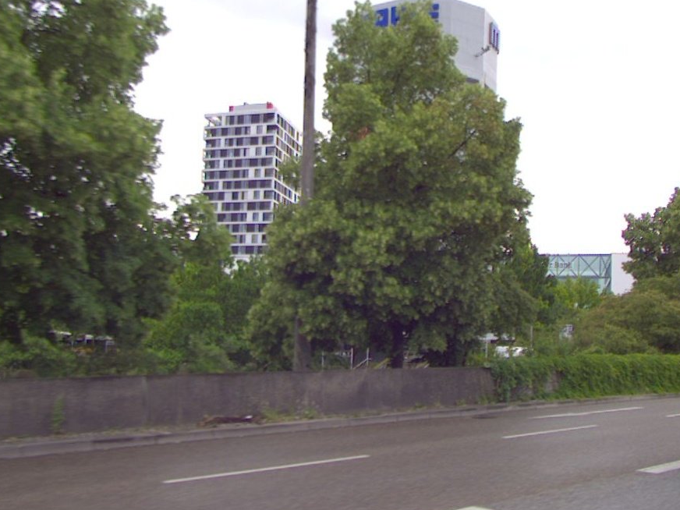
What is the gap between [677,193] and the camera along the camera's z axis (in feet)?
138

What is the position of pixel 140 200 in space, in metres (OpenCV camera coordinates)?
(-3.28, -0.85, 12.68)

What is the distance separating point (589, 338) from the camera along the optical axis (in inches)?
991

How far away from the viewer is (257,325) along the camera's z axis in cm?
2034

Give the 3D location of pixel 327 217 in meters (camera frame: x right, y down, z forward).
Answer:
(-0.26, -0.75, 16.31)

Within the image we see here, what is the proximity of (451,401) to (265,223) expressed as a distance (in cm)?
569

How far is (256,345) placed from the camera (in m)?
20.4

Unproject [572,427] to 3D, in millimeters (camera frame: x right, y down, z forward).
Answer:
(3900, 2799, 12998)

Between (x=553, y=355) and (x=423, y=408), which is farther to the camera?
(x=553, y=355)

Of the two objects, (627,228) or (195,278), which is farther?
(195,278)

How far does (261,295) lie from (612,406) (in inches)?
363

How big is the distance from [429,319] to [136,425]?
7672mm

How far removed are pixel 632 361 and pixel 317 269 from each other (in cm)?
1191

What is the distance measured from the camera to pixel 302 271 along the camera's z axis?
17.0 meters

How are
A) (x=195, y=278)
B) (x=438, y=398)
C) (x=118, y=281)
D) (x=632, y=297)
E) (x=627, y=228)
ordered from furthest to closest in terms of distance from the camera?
(x=195, y=278)
(x=627, y=228)
(x=632, y=297)
(x=438, y=398)
(x=118, y=281)

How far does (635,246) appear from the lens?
139 feet

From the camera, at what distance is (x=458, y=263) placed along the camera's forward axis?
1705 centimetres

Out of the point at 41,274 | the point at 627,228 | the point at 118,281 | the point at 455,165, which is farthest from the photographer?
the point at 627,228

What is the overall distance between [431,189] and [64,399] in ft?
30.9

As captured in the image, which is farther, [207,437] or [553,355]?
[553,355]

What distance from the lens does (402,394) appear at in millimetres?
16280

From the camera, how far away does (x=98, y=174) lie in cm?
1141

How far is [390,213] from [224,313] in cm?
4358
